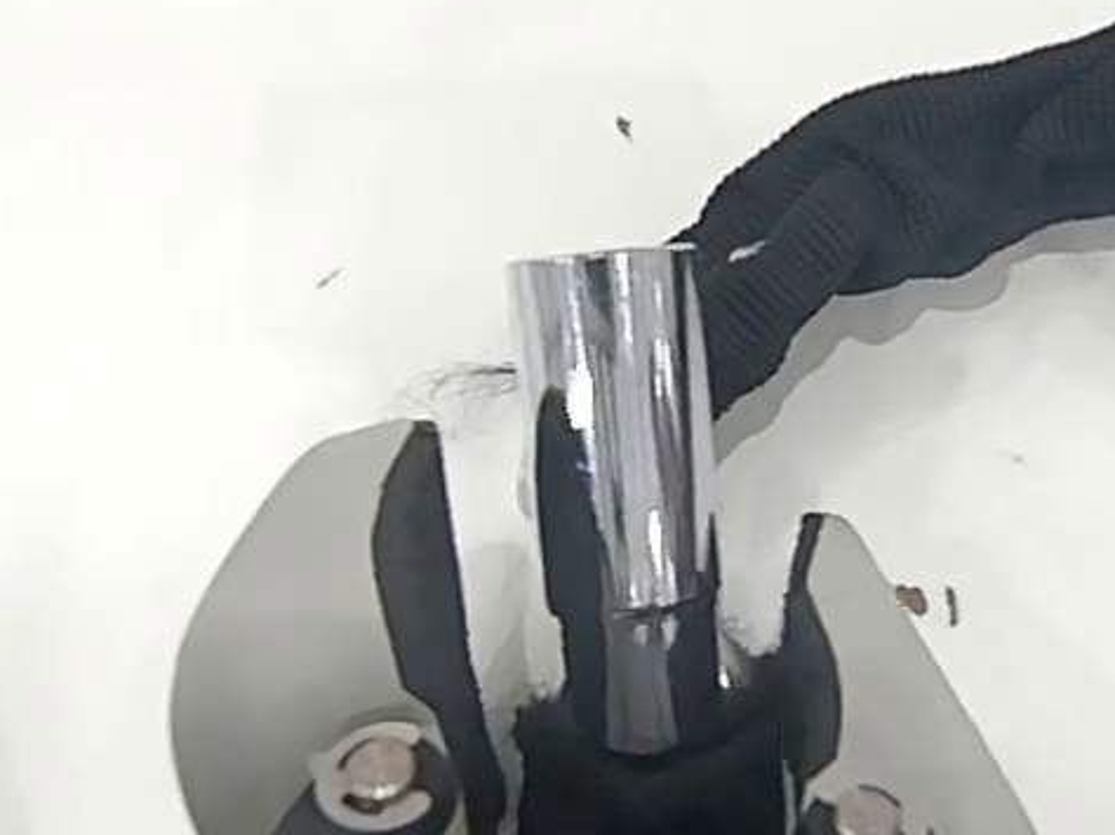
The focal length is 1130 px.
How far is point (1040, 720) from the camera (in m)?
0.127
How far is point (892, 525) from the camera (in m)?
0.136
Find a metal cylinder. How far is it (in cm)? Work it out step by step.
Position in the image: (608, 323)
Edge pixels: (601, 253), (652, 754)
Span in pixels = √((652 - 601)² + (754 - 253)²) = 504 px
Physical span ≈ 4.8 cm
Distance = focal length × physical span / span in pixels = 1130 × 4.8 / 504 = 10.8 cm
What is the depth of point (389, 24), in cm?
16.5
